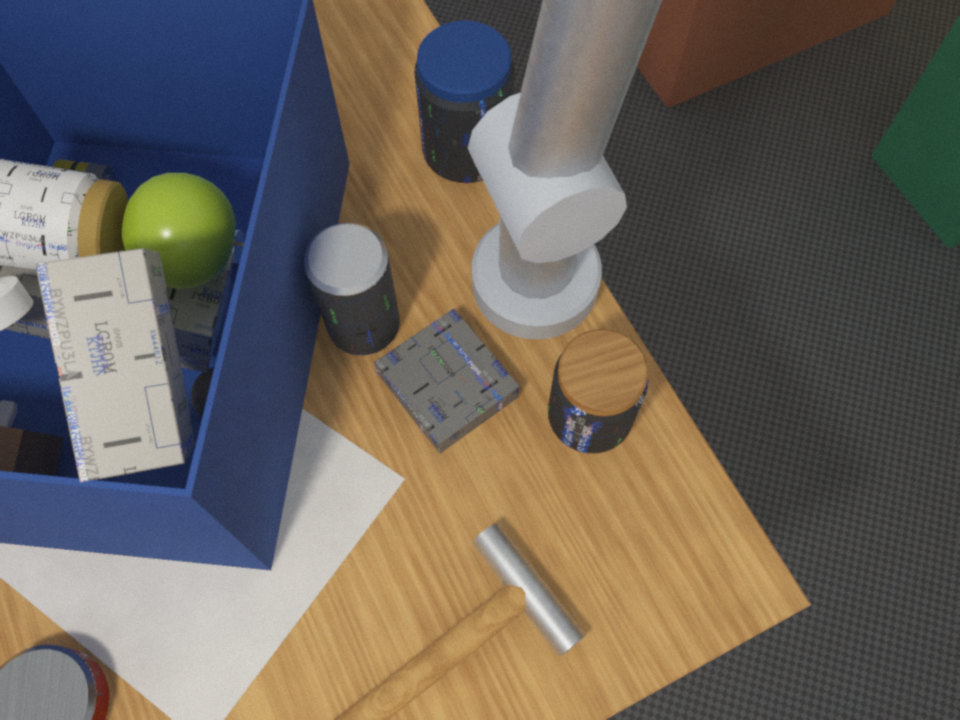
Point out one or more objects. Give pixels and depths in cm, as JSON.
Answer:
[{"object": "hammer", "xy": [476, 629], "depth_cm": 69.2}, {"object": "can", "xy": [353, 287], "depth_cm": 70.4}]

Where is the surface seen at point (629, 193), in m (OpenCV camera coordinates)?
(0.271, -0.302, 1.656)

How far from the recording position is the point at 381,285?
722 mm

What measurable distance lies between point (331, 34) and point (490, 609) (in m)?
0.62

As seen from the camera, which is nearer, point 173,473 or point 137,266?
point 137,266

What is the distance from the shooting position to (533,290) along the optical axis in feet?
2.57

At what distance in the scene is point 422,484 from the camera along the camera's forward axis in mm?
765

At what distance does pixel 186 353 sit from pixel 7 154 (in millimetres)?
287

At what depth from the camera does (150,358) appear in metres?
0.54

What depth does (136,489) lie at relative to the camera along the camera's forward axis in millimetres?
537

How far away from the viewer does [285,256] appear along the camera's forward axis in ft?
2.28

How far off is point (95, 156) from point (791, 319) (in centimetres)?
112.5

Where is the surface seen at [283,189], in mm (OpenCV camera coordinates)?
(-145, -126, 672)

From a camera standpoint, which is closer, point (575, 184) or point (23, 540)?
point (575, 184)

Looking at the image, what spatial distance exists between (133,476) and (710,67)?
1322 millimetres

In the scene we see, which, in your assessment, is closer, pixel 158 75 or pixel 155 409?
pixel 155 409

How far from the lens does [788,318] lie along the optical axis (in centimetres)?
155.0

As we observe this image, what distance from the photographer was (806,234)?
5.308 ft
